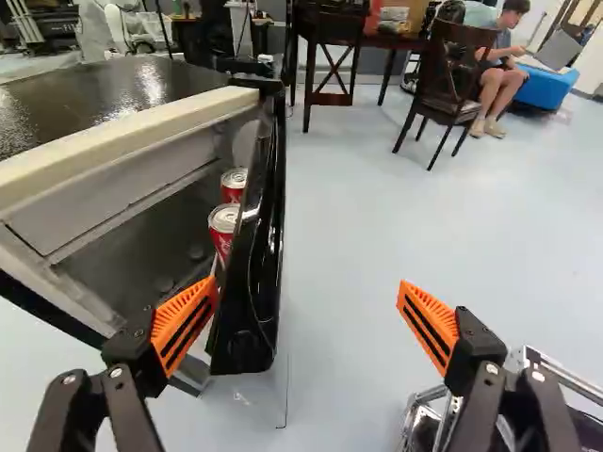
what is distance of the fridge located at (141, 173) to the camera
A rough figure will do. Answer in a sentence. The fridge located at (141, 173) sits about 0.4m away.
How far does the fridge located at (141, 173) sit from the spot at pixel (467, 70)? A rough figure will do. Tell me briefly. 2.1m
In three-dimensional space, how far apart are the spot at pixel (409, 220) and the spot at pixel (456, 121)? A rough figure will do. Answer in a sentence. The distance is about 0.9m.
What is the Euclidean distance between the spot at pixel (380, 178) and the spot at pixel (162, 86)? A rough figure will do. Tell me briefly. Straight line: 1.5m.
